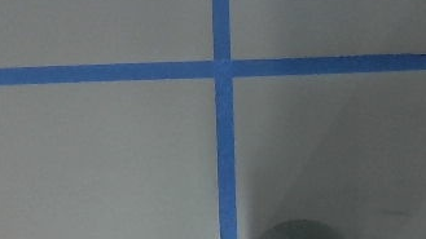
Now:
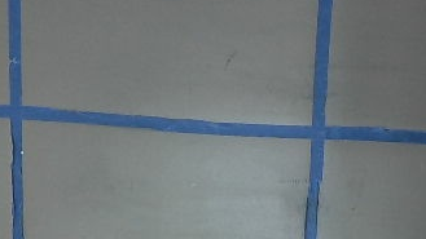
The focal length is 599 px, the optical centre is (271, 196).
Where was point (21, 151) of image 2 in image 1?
out of view
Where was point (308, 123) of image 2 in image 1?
out of view
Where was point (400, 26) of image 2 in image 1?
out of view
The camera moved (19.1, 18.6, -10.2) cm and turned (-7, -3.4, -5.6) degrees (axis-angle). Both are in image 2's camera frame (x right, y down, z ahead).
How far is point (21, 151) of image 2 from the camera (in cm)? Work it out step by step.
In image 1: out of view, so can't triangulate
Depth by eye ≈ 48.3 cm
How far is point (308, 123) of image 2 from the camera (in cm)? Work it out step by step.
In image 1: out of view, so can't triangulate
Depth by eye ≈ 45.5 cm
